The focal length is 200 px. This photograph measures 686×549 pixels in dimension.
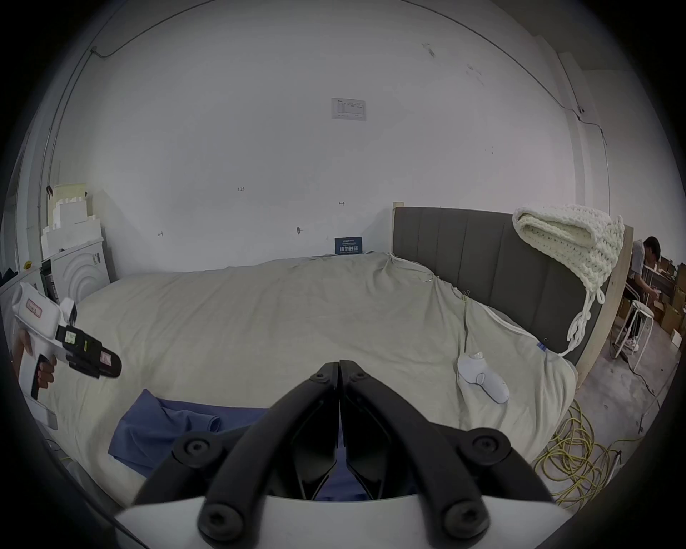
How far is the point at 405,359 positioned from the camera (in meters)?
0.392

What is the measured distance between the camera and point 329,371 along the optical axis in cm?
9.3

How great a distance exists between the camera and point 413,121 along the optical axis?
110.1 cm

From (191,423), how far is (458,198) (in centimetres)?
180.9

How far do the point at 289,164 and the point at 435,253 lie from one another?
946 mm

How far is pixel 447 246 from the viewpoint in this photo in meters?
0.704

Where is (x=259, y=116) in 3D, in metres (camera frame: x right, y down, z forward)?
(-0.512, -0.968, 0.923)

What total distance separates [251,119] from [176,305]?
3.656 feet

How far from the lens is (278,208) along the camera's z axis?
1135mm

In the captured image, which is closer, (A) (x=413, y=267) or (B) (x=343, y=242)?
(A) (x=413, y=267)

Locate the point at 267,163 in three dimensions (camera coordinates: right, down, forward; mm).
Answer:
(-451, -664, 1036)

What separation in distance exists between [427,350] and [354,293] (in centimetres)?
33.6

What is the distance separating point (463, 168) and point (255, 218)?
156.3 centimetres

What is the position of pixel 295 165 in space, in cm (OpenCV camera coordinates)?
(-28.4, -65.0, 107.7)

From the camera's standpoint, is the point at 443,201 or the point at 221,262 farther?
the point at 443,201

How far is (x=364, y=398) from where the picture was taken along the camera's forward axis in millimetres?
69

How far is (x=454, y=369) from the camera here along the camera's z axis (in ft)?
1.140

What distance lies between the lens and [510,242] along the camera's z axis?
0.417m

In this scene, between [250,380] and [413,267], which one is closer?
[250,380]

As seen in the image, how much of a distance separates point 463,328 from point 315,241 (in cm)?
98.9

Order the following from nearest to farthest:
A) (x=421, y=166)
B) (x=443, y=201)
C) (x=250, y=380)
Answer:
(x=250, y=380) < (x=421, y=166) < (x=443, y=201)

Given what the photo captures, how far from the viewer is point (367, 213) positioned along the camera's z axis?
1253 millimetres

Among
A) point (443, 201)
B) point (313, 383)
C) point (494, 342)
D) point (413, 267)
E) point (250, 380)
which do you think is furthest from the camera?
point (443, 201)
